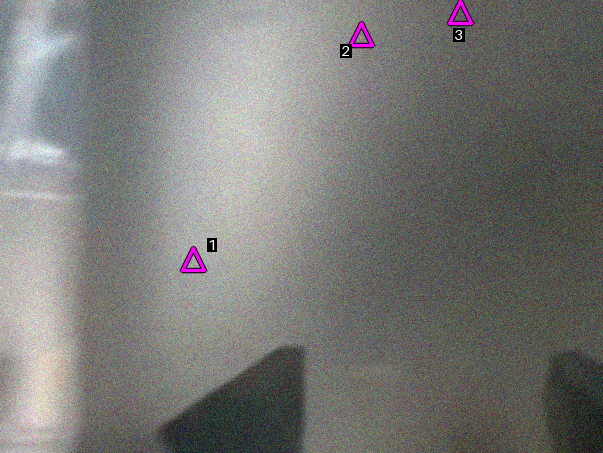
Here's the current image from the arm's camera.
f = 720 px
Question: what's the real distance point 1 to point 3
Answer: 0.144 m or so.

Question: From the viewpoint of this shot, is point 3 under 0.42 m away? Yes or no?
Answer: yes

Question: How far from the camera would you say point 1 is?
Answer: Looks like 0.294 m.

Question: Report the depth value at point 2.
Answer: Depth: 0.282 m.

